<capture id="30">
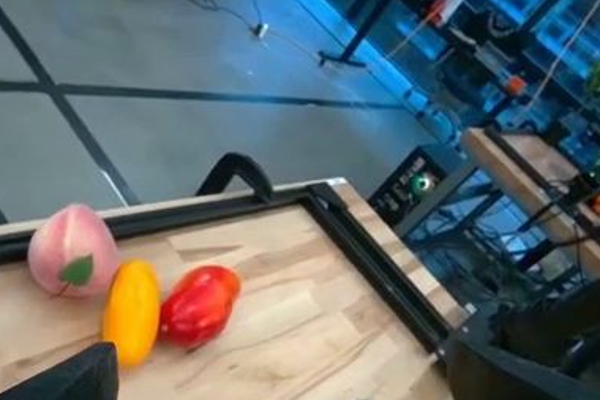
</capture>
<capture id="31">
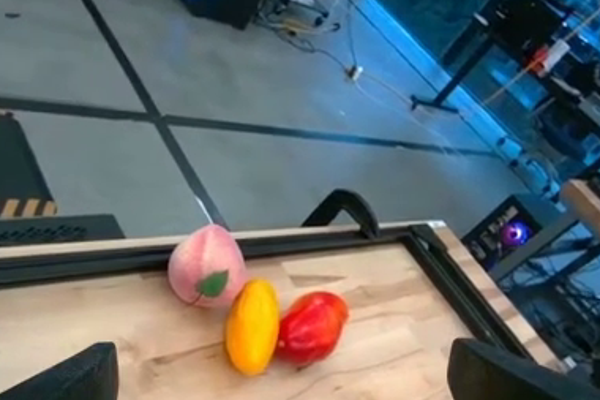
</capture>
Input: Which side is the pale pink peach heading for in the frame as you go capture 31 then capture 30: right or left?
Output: Left
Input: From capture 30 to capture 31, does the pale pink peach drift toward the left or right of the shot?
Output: Right
